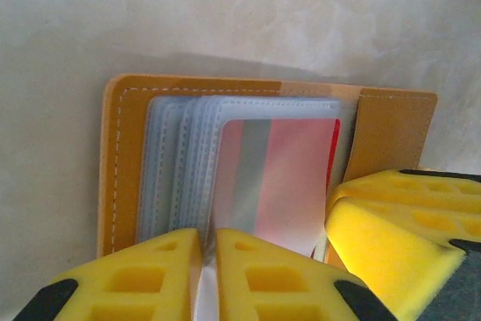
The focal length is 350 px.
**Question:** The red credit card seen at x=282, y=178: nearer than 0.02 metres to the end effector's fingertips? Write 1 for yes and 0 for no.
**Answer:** 0

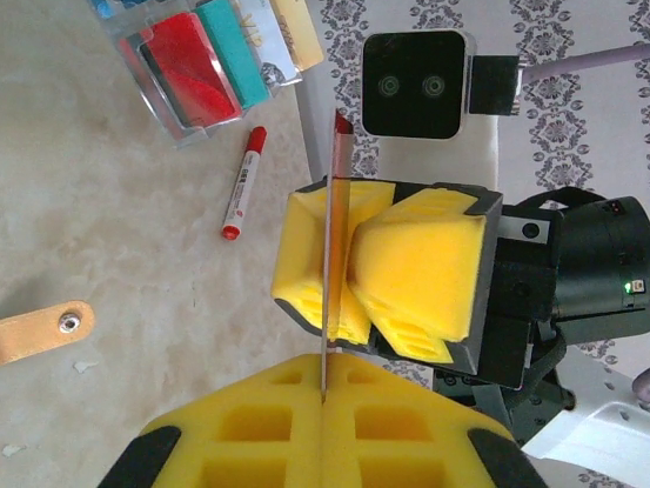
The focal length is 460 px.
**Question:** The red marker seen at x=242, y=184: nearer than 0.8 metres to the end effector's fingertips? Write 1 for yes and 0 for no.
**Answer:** 1

